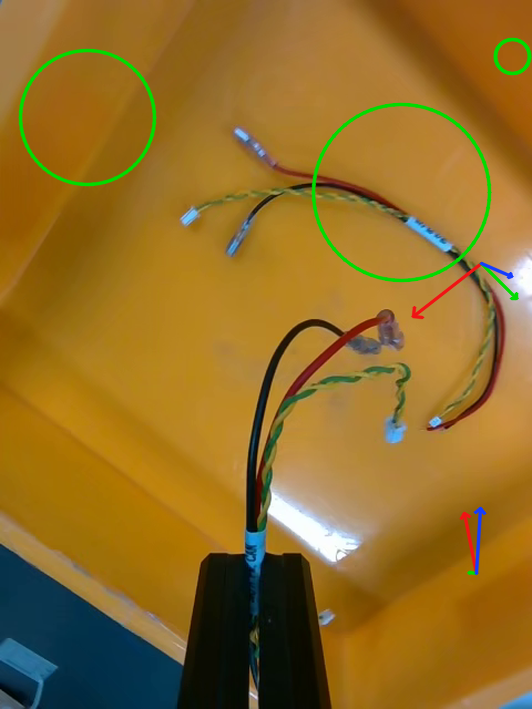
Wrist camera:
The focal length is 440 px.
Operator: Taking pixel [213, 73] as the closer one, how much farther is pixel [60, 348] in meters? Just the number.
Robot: 0.057
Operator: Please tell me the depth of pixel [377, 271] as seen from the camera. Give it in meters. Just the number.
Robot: 0.205
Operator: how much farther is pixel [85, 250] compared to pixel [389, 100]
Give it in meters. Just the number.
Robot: 0.038
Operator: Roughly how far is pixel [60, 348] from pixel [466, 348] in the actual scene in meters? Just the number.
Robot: 0.212
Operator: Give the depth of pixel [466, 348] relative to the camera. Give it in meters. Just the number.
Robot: 0.215
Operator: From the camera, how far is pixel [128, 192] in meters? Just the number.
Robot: 0.203
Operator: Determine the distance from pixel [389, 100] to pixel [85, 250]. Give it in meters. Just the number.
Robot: 0.154
